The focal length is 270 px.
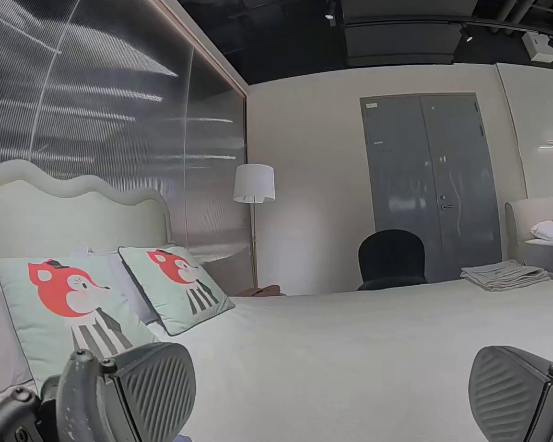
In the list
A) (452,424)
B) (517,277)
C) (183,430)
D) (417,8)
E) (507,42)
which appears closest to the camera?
(452,424)

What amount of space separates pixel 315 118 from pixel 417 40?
57.67 inches

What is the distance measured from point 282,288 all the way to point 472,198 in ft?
7.59

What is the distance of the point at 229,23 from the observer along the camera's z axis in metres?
3.11

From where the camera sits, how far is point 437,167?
253.6 cm

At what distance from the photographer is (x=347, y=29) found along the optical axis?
7.199 ft

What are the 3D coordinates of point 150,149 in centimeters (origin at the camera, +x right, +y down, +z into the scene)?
(-82.7, -44.7, 162.9)

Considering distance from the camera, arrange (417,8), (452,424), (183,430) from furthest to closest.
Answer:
(417,8) → (183,430) → (452,424)

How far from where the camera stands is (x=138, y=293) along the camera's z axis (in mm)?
982

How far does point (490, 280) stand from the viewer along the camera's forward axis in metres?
0.84

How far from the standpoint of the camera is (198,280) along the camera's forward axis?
1139 millimetres

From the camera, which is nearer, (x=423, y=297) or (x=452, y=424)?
(x=452, y=424)

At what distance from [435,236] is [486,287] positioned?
1.90 m

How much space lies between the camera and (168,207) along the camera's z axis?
5.805ft

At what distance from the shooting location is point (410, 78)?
2.64m

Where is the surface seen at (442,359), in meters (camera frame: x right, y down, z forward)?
(0.336, 0.300, 0.450)

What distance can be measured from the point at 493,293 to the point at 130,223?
5.526 feet

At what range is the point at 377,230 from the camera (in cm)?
269.9

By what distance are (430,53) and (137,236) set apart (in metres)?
3.33

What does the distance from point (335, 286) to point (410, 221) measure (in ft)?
3.48

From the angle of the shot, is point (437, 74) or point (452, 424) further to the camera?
point (437, 74)

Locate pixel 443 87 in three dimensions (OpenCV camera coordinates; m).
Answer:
(1.878, -1.598, 2.521)

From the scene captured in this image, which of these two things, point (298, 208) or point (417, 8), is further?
point (298, 208)
